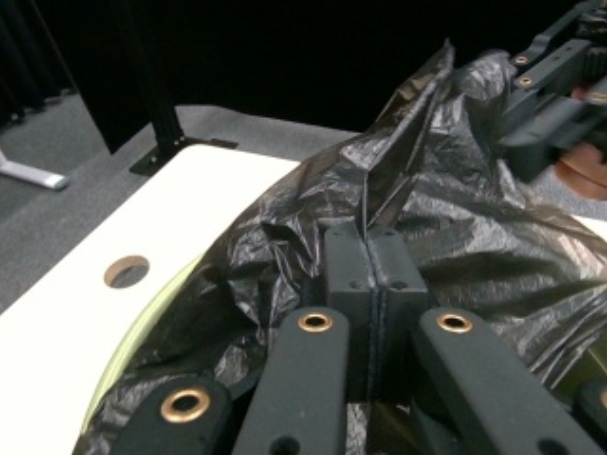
what depth is the bag at (473,158) at
A) 10.6 inches B) 31.3 inches C) 6.1 inches D) 18.2 inches
C
Check whether the distance from the camera to the spot at (590,74) is below 4.6 inches.
A) No B) Yes
A
Between the spot at (378,275) and the spot at (420,133), which is at greater depth?
A) the spot at (420,133) B) the spot at (378,275)
A
Give me the depth of the spot at (114,313).
A) 16.7 inches B) 34.5 inches
A
